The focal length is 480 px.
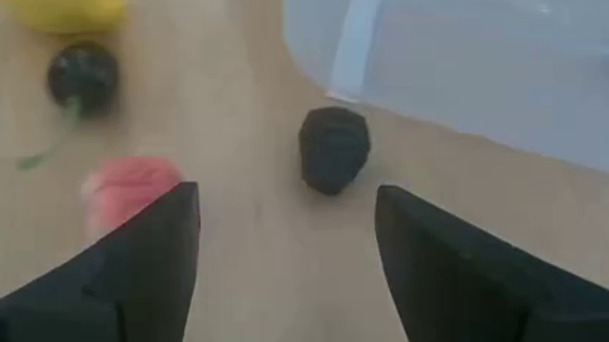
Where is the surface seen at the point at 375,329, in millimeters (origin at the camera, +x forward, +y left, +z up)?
(136, -19, -43)

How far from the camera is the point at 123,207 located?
0.409ft

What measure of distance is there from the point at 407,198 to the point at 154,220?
0.165 feet

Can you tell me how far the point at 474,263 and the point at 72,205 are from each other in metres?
0.11

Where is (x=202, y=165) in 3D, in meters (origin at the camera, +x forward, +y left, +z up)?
(0.151, 0.033, 0.002)

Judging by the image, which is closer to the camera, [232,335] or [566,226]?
[232,335]

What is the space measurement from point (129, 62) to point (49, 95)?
3.0 cm

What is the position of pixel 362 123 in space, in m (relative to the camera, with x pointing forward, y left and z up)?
(0.151, -0.017, 0.015)

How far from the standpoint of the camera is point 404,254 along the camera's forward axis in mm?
95

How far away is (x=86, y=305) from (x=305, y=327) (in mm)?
87

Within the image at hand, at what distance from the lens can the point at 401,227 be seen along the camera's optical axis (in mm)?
95

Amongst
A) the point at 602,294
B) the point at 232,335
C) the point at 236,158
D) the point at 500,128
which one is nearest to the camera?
the point at 602,294

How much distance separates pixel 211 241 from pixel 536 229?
10.1 cm

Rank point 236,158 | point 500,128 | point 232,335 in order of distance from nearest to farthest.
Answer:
point 232,335
point 236,158
point 500,128

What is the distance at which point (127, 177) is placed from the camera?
0.13 meters

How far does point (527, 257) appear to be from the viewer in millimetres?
77

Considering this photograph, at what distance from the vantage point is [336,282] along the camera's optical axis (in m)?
0.14

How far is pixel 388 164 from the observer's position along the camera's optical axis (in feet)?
0.53

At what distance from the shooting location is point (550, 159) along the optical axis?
0.17m

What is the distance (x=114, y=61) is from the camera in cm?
15.5

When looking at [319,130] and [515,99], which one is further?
[515,99]

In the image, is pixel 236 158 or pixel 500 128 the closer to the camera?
pixel 236 158
